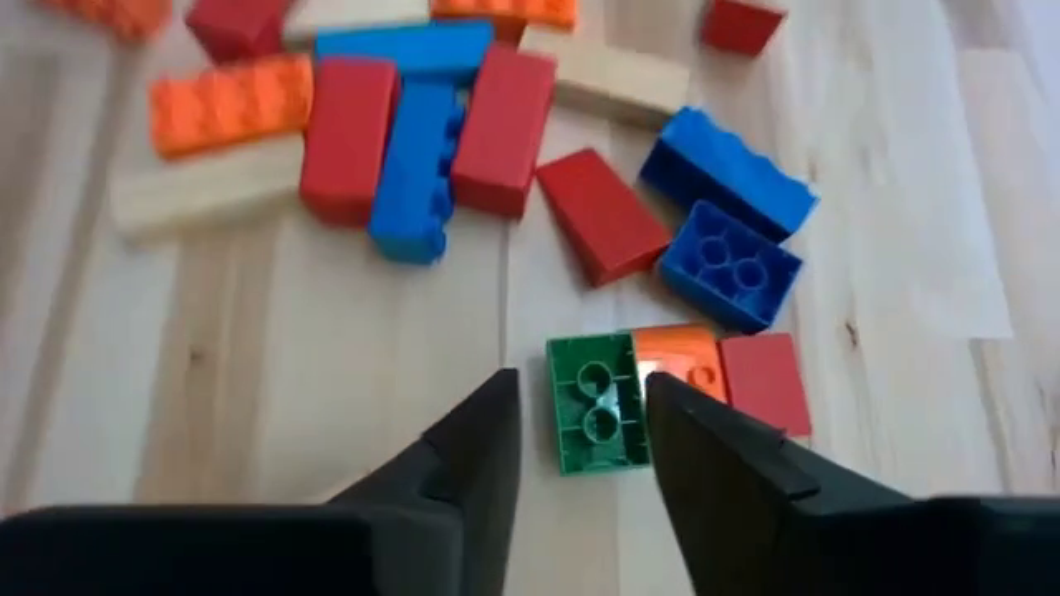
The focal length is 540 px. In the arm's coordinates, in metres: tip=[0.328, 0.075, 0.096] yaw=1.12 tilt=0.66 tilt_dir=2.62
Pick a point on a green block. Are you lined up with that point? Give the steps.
Green block: pixel (598, 403)
Going straight down, the gripper lands at: (554, 424)
Gap right in the picture ≈ 0.015 m
Gap up in the picture ≈ 0.007 m
Picture right, in the arm's axes = (cos(yaw), sin(yaw)) = (cos(1.12), sin(1.12)) = (0.436, 0.900)
Picture up, in the arm's axes = (-sin(yaw), cos(yaw)) = (-0.900, 0.436)
Move = gap right × picture right + gap up × picture up = 0.015 × (0.436, 0.900) + 0.007 × (-0.900, 0.436) = (0.000, 0.017) m
New position = tip + move = (0.328, 0.075) + (0.000, 0.017) = (0.328, 0.092) m
Length of the move = √(0.000² + 0.017²) = 0.017 m
Lined up (within 0.02 m)? 0.017 < 0.02, so yes
